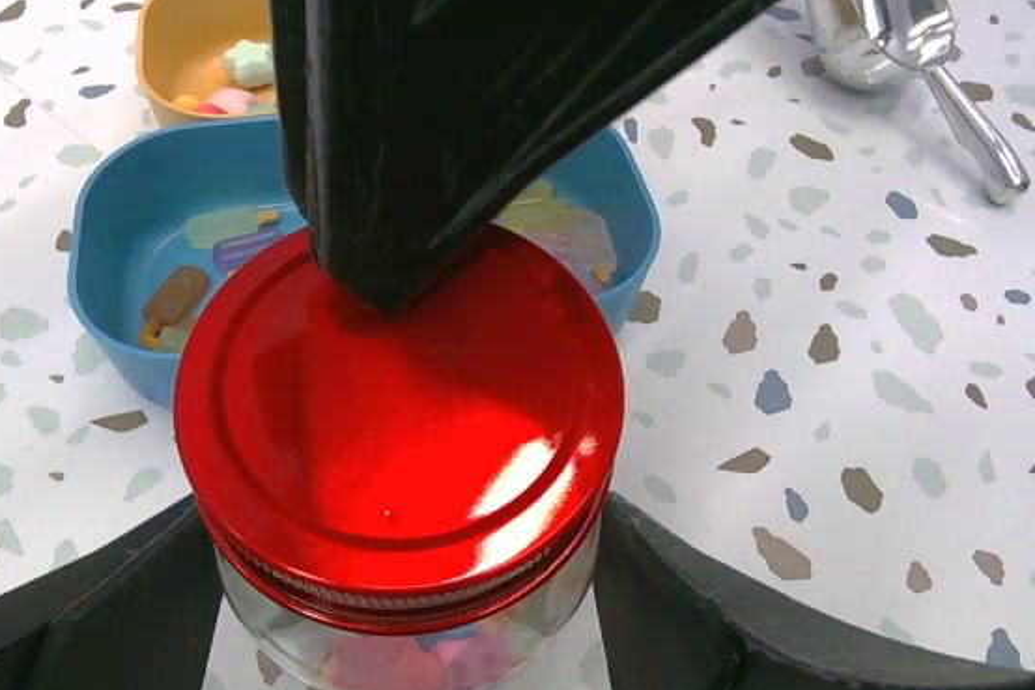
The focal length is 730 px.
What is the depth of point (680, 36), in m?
0.08
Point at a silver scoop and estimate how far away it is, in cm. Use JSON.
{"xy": [882, 27], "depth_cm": 31.7}
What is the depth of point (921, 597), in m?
0.22
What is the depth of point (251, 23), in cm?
33.1
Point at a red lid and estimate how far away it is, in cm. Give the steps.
Location: (396, 472)
Edges: (176, 433), (619, 429)
Apparent span = √((619 - 176)² + (433 - 429)²) = 443 px
Actual span ≈ 5.8 cm
Depth = focal length · actual span / apparent span = 730 · 5.8 / 443 = 9.6 cm
